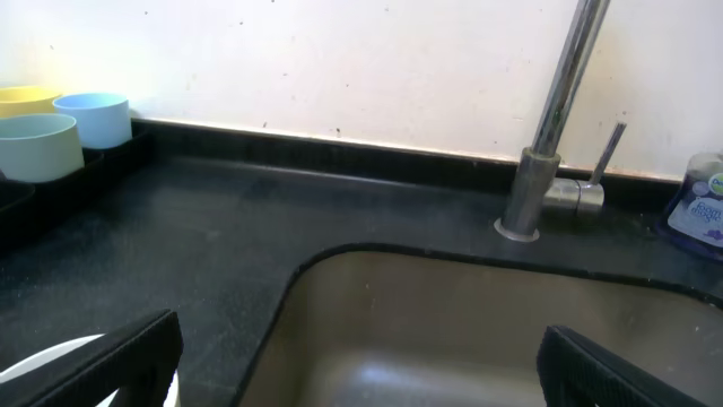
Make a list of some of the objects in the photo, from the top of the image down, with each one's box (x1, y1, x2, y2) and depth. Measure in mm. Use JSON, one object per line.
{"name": "silver faucet", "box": [495, 0, 626, 242], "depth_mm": 368}
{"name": "yellow cup", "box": [0, 86, 60, 118], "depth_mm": 455}
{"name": "light blue cup", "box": [53, 93, 132, 149], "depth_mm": 429}
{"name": "pale green cup", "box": [0, 114, 84, 183], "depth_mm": 344}
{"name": "black tray", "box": [0, 133, 154, 253], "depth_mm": 329}
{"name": "purple soap bottle", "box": [657, 153, 723, 261], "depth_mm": 398}
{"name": "metal sink", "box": [239, 252, 723, 407], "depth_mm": 324}

